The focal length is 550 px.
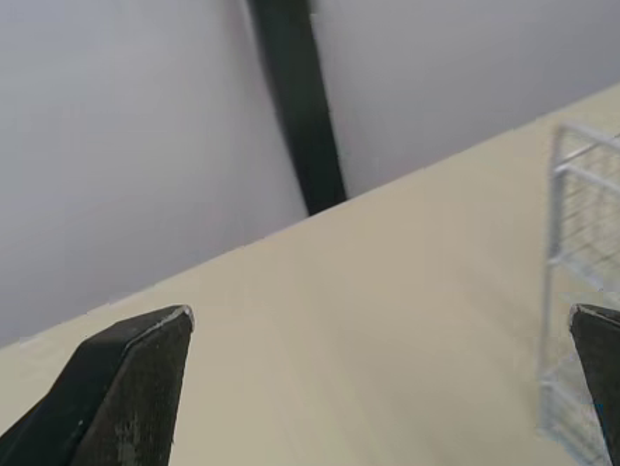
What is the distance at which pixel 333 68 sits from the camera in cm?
72.7

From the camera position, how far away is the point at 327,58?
0.717 m

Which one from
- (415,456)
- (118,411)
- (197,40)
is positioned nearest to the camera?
(118,411)

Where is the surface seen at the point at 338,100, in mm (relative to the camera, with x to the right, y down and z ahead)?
(39, -177, 752)

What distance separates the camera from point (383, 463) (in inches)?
14.27

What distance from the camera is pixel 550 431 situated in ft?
1.144

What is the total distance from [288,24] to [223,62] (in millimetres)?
87

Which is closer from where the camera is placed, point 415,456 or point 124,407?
point 124,407

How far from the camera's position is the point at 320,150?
76.0 centimetres

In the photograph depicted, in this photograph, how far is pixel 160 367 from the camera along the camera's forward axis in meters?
0.085

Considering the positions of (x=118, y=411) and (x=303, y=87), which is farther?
(x=303, y=87)

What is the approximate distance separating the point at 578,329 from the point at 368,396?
1.085 ft

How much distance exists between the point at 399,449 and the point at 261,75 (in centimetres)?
48.5

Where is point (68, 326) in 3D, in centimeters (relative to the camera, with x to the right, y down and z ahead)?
(-24.8, 9.6, 57.1)

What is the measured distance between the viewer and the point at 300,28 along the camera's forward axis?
668mm

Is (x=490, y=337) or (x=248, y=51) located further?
(x=248, y=51)

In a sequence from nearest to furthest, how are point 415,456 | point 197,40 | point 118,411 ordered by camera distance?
1. point 118,411
2. point 415,456
3. point 197,40

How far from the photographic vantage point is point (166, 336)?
8.8cm

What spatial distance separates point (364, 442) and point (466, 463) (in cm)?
7.2

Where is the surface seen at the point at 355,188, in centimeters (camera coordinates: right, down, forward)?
(6.9, -6.5, 82.8)

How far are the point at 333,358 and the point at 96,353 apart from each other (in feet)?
1.271

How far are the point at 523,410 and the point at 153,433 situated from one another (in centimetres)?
34.9

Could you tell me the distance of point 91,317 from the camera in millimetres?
573
